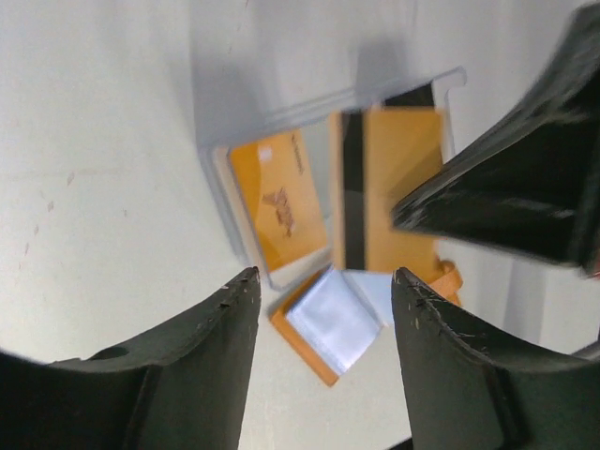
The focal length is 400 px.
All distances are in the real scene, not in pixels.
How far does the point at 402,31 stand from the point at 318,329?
26.3cm

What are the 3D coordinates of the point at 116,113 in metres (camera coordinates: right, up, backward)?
(-0.109, 0.066, -0.247)

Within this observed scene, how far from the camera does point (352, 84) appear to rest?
32.1 centimetres

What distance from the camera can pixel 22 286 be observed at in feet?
0.796

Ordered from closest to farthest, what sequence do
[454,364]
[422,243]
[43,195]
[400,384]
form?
[454,364] → [422,243] → [43,195] → [400,384]

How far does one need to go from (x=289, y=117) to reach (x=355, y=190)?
0.126m

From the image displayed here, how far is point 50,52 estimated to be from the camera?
0.227m

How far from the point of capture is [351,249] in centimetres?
20.9

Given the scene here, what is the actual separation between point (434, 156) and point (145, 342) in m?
0.149

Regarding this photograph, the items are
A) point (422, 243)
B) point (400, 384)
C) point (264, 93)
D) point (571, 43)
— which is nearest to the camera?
point (571, 43)

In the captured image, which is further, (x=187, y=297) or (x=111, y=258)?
(x=187, y=297)

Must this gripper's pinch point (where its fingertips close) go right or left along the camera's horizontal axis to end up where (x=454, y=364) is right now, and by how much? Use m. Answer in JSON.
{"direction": "right", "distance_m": 0.020}

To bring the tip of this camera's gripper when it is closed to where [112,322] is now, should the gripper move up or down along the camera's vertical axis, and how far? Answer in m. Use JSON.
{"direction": "down", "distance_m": 0.044}

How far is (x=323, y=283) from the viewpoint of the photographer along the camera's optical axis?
0.337m

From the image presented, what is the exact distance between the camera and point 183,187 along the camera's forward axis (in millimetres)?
274

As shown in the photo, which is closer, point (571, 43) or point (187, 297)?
point (571, 43)

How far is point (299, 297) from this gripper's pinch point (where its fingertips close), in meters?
0.187

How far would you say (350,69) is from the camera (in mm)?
317

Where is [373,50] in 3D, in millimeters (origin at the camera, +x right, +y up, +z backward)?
(60, 142, -324)

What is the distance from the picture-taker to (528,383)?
47mm

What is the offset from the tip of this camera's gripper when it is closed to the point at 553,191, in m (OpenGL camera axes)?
(0.095, 0.033, -0.009)

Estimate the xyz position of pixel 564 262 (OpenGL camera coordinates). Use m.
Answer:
(0.111, -0.016, -0.160)

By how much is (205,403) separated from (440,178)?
137 mm

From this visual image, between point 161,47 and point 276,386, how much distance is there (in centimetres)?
27.1

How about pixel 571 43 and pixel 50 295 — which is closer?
pixel 571 43

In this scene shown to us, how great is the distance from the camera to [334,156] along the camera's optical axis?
0.194 metres

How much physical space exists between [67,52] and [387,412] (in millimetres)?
415
